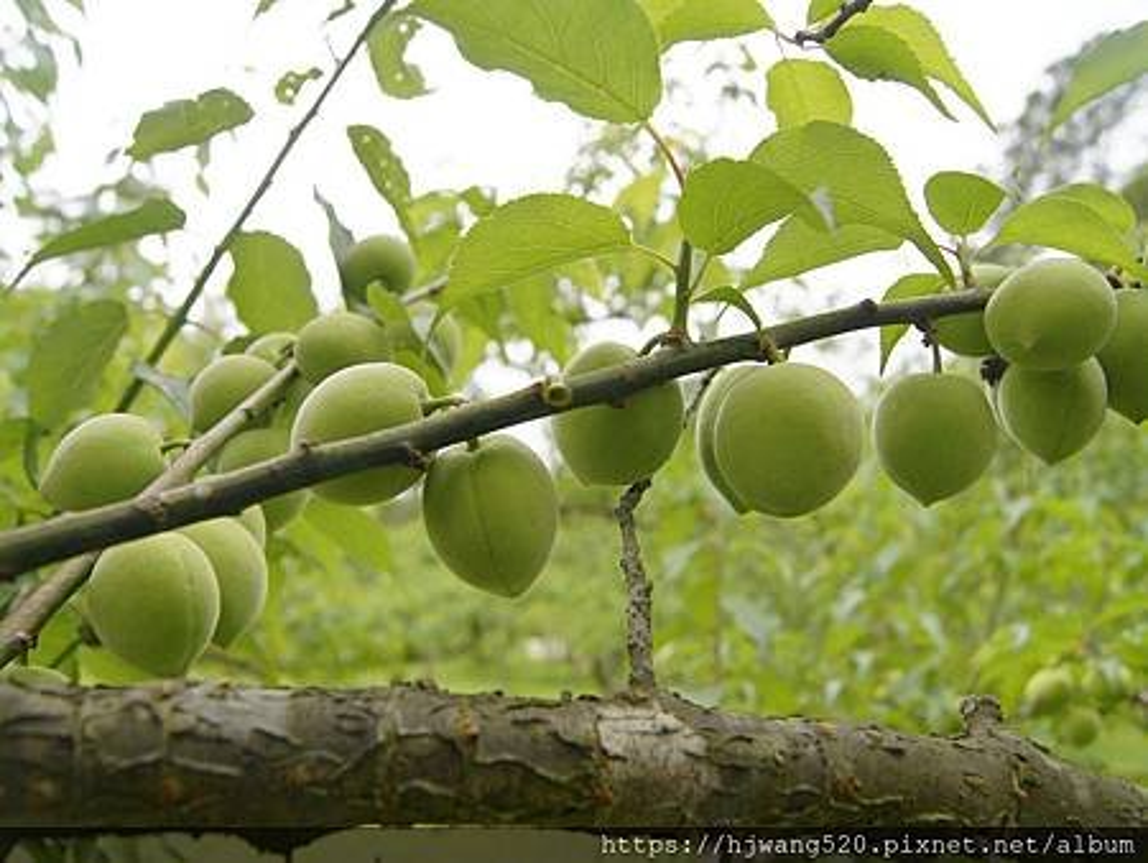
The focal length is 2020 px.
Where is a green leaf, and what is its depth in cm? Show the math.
Location: (848, 180)
Edge pixels: (781, 131), (950, 269)
Size in pixels = √((950 - 781)² + (269 - 131)²) = 218 px
True size ≈ 5.2 cm
Depth = focal length × true size / size in pixels = 2020 × 5.2 / 218 = 48.2 cm
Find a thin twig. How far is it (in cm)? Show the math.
Location: (636, 593)
Edge pixels: (631, 486), (644, 693)
Size in pixels = √((644 - 631)² + (693 - 486)²) = 207 px
True size ≈ 4.9 cm
Depth = focal length × true size / size in pixels = 2020 × 4.9 / 207 = 47.8 cm
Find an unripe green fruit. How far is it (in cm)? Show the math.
Location: (491, 514)
Edge pixels: (478, 448), (511, 596)
Size in pixels = √((511 - 478)² + (596 - 448)²) = 152 px
True size ≈ 3.8 cm
Depth = focal length × true size / size in pixels = 2020 × 3.8 / 152 = 50.5 cm
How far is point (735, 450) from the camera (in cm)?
50.6
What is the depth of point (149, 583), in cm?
50.0
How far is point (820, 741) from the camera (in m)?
0.446
